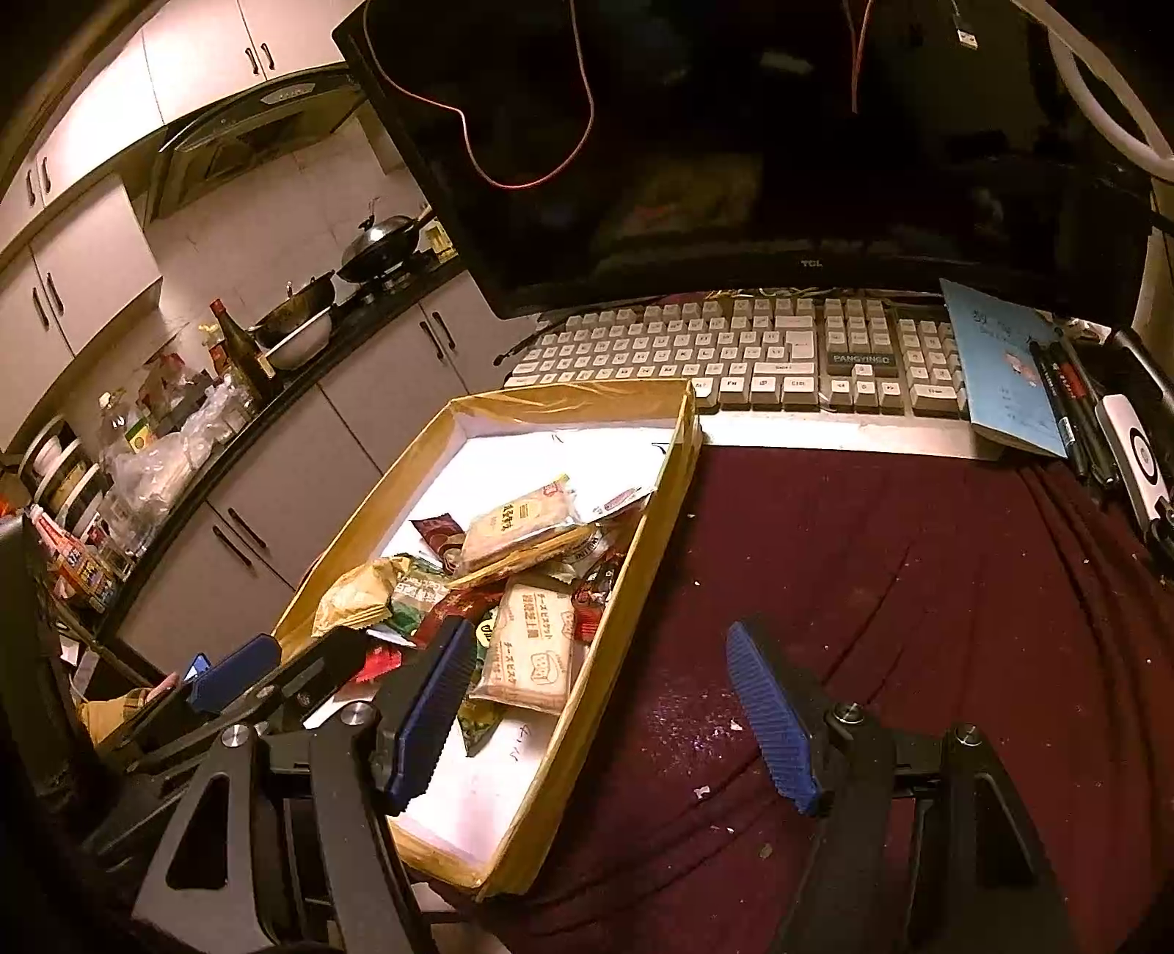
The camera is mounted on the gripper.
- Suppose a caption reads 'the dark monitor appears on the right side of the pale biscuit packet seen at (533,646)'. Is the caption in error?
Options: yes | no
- no
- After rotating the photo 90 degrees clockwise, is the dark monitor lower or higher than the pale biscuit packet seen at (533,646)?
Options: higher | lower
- lower
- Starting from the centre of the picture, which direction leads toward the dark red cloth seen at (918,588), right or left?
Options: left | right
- right
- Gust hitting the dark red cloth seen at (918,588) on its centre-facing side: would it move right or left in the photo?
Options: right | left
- right
